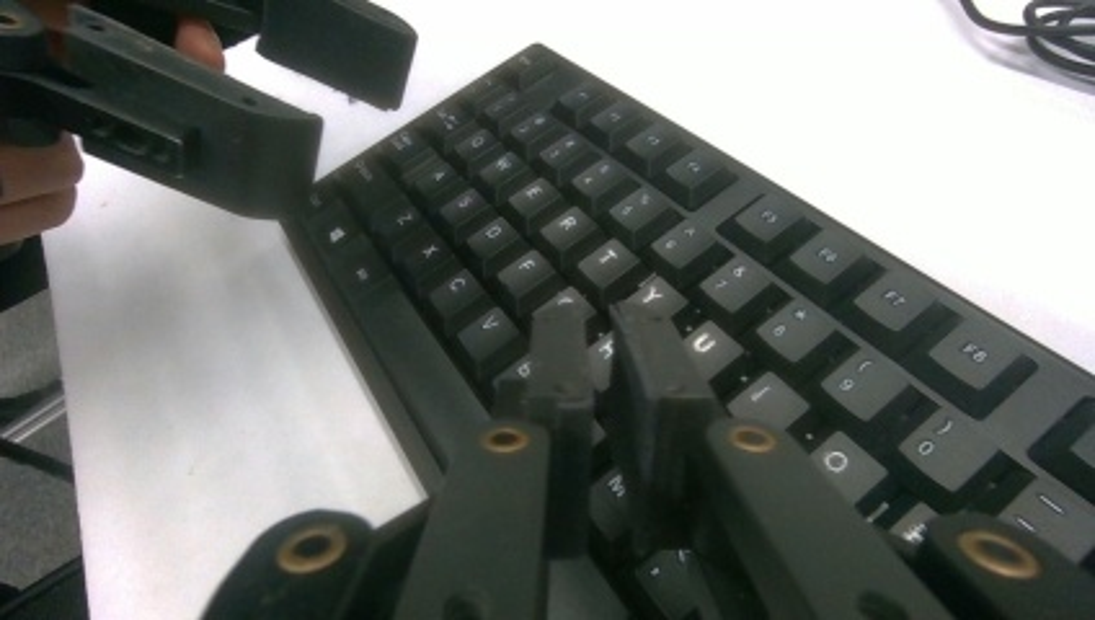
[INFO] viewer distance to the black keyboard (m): 0.18
